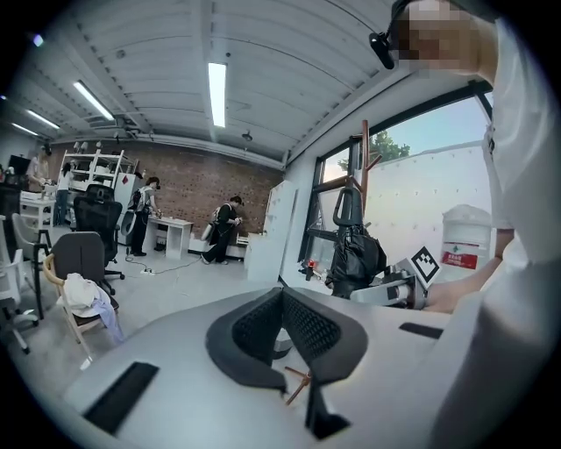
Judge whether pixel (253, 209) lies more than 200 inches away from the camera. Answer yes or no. No
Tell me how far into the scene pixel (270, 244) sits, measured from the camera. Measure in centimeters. 228.5
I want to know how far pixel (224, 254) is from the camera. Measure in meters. 2.652
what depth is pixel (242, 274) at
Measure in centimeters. 239.7
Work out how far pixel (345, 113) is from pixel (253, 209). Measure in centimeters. 263.8
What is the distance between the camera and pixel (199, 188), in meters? 2.720
